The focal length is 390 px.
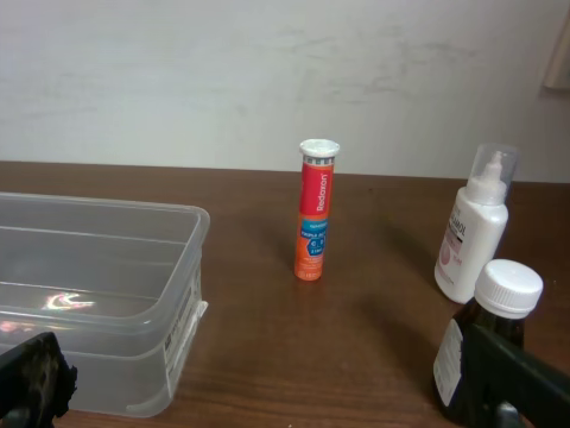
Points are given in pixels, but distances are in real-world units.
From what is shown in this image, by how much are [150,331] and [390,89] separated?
1.571ft

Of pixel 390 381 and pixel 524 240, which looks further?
pixel 524 240

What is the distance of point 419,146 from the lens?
1.961 ft

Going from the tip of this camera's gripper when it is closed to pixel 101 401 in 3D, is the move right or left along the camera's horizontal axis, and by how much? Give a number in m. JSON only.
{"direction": "left", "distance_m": 0.111}

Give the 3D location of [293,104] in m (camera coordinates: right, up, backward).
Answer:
(0.012, 0.161, -0.568)

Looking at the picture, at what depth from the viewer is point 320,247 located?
373mm

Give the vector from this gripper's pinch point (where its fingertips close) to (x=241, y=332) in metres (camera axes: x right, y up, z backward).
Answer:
(-0.027, -0.066, -0.230)

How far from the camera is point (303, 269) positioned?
1.257 feet

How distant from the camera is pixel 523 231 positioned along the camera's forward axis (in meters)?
0.494

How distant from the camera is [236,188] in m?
0.560

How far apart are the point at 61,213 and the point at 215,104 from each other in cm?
31.9

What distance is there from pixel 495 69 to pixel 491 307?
0.433 meters

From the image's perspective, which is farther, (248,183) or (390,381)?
(248,183)

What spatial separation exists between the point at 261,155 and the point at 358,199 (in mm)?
166

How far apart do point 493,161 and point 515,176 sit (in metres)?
0.341

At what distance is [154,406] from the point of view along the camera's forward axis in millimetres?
246

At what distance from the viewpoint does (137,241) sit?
0.319 m

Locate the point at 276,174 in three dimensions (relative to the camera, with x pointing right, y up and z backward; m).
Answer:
(-0.016, 0.063, -0.608)

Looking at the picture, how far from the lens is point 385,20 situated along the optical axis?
0.513 m

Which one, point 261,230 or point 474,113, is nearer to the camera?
point 261,230

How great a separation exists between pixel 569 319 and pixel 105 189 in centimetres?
55.7

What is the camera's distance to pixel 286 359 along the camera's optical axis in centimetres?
30.4

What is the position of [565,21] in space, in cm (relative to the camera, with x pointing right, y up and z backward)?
(34.6, 23.8, -51.2)

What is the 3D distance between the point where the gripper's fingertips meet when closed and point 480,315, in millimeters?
187

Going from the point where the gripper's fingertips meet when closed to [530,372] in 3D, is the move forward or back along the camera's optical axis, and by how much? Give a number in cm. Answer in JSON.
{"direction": "back", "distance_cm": 2.0}

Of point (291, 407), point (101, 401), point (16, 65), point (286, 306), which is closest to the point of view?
point (101, 401)

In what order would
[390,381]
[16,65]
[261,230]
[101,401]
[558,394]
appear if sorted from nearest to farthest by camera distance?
[558,394] < [101,401] < [390,381] < [261,230] < [16,65]
